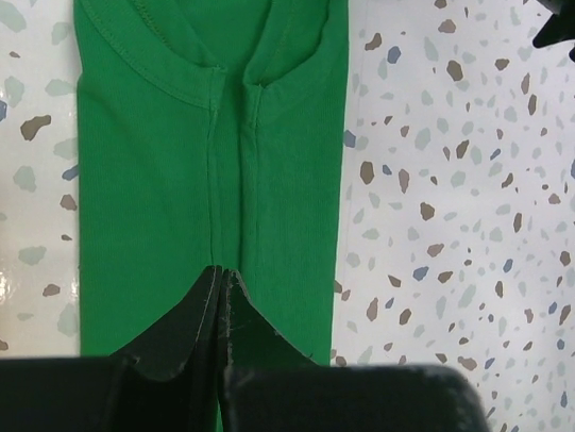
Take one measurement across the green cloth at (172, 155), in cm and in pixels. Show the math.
Actual size ~ 18.9 cm
Edge pixels: (79, 155), (340, 155)
Size in the image = 340 - 79 = 261 px
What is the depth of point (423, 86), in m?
0.355
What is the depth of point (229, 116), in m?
0.285
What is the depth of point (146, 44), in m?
0.254
